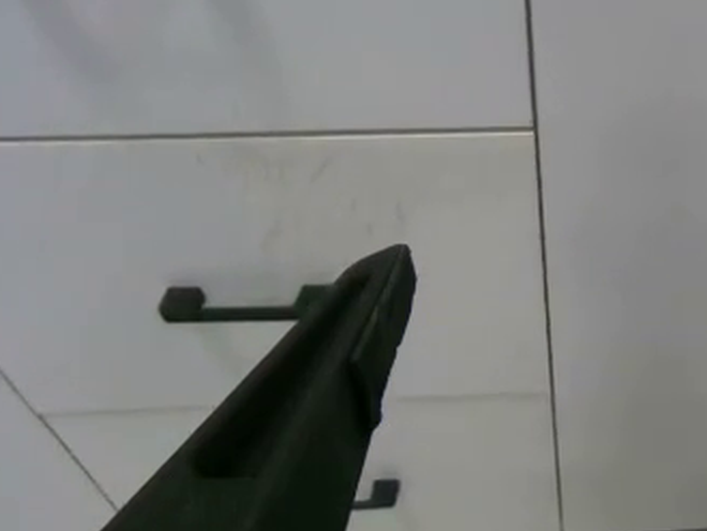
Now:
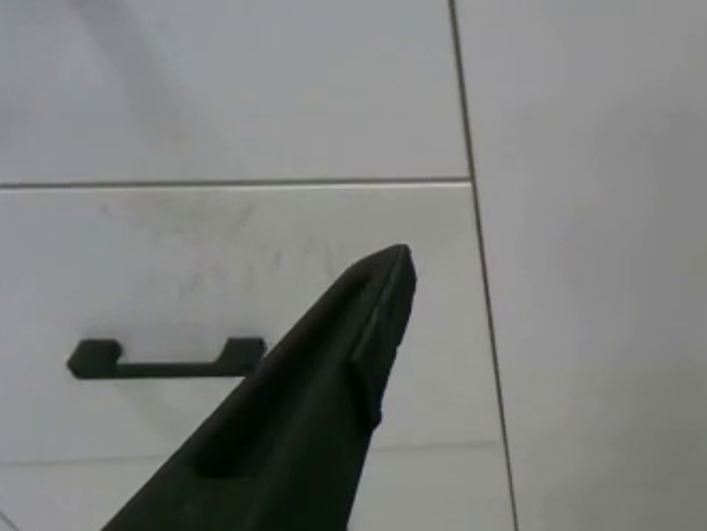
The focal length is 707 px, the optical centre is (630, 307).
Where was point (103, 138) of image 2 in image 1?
[204, 90]
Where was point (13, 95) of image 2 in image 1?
[128, 50]
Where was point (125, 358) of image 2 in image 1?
[209, 303]
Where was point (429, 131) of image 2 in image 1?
[498, 82]
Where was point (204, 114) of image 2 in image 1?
[296, 67]
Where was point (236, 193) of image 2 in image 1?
[320, 143]
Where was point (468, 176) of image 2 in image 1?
[531, 126]
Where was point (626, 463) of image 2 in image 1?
[665, 413]
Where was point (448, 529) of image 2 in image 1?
[495, 482]
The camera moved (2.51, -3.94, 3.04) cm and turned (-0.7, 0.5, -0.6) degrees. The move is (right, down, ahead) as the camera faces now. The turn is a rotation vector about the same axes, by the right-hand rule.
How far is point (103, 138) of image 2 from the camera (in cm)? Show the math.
Same point in image 1: (204, 90)
Lens distortion: small
Without the rotation = (204, 90) rotated by (0.7, -0.5, 0.6) degrees = (196, 75)
Shift in x = 196 - 103 = 93 px
Pixels from centre = 196 - 630 = -434 px
Depth = (focal length * move right - pixels from centre * move ahead) / shift = (707 * 2.51 - (-434) * 3.04) / 93 = (1774.57 - (-1319.36)) / 93 = 3093.93 / 93 = 33.3 cm
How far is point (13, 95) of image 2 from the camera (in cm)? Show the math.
Same point in image 1: (128, 50)
Lens distortion: small
Without the rotation = (128, 50) rotated by (0.7, -0.5, 0.6) degrees = (119, 33)
Shift in x = 119 - 13 = 106 px
Pixels from centre = 119 - 630 = -511 px
Depth = (focal length * move right - pixels from centre * move ahead) / shift = (707 * 2.51 - (-511) * 3.04) / 106 = (1774.57 - (-1553.44)) / 106 = 3328.01 / 106 = 31.4 cm
